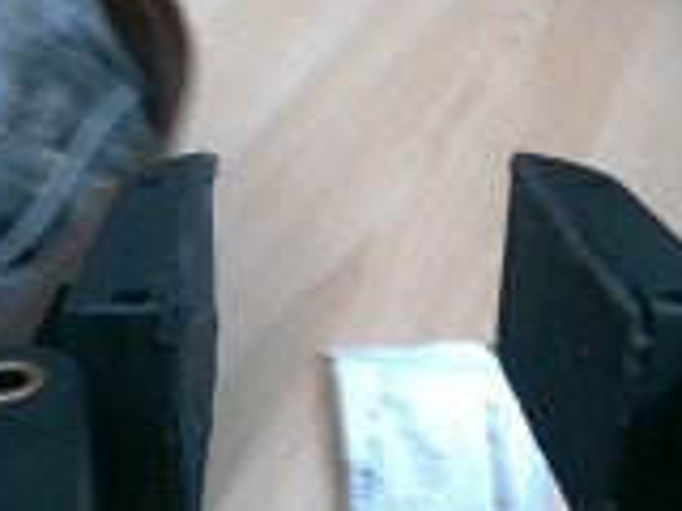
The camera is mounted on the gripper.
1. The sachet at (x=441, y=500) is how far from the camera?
about 190 millimeters
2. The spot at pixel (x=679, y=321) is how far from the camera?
about 78 millimeters
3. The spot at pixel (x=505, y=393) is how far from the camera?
about 208 millimeters
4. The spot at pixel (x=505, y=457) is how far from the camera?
about 199 millimeters
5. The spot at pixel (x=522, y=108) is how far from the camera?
about 273 millimeters
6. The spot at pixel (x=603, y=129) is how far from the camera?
about 277 millimeters
